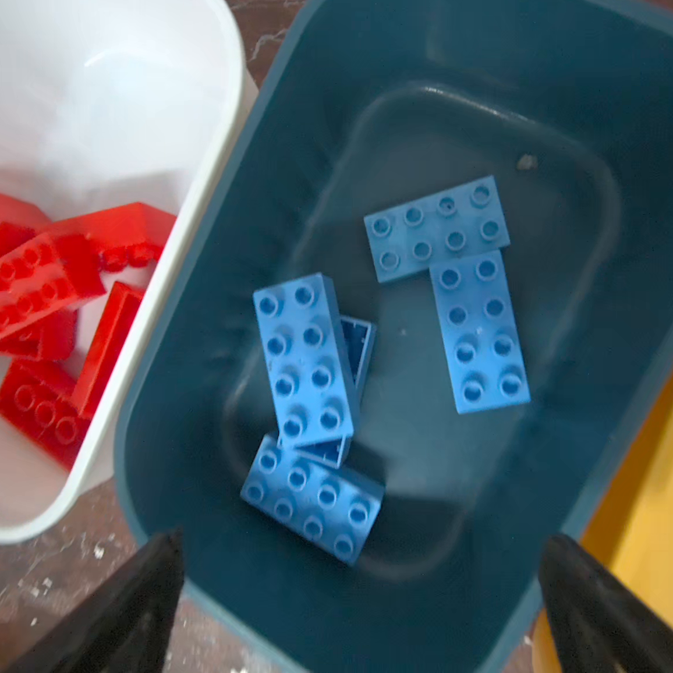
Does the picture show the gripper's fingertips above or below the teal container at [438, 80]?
Below
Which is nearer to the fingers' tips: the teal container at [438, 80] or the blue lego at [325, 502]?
blue lego
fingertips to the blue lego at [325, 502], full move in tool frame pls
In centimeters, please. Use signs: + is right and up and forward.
[-1.2, -6.3, 6.8]
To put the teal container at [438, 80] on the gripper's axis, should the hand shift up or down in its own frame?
up
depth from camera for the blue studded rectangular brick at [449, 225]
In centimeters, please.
18.6
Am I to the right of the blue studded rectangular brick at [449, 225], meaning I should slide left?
No
